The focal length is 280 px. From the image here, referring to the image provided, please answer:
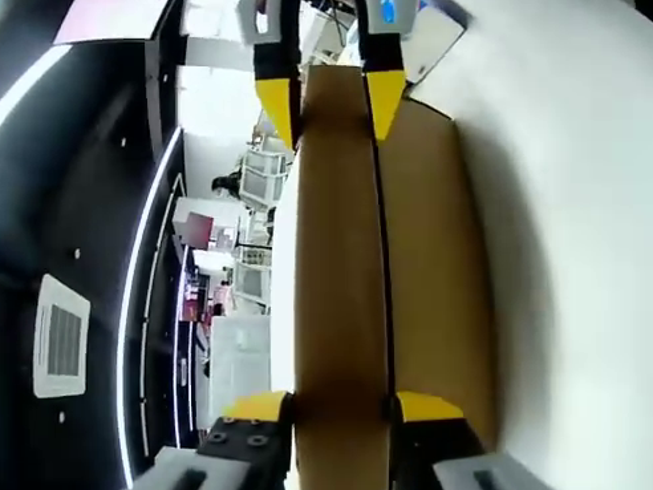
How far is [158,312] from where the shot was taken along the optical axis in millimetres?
4692

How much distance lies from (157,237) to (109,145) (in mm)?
2509

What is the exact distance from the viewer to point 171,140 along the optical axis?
14.853 ft

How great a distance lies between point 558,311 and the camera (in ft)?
0.384

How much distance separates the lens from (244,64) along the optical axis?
3.842 metres

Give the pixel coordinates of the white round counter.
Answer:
(607, 242)

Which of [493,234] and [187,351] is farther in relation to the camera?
[187,351]

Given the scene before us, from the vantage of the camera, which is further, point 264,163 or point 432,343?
point 264,163

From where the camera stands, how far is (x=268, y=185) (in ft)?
10.452

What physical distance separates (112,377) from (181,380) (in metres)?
2.206

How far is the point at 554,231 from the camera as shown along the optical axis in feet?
0.420

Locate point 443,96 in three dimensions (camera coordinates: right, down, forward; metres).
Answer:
(0.118, -0.156, 0.242)

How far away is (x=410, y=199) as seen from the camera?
0.553 ft

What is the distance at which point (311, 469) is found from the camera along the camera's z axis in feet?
0.322

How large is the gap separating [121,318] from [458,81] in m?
4.298

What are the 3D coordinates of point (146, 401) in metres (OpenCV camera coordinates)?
(-3.345, 2.748, 3.749)

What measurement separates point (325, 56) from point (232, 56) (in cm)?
291.0

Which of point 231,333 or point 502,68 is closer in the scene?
point 502,68
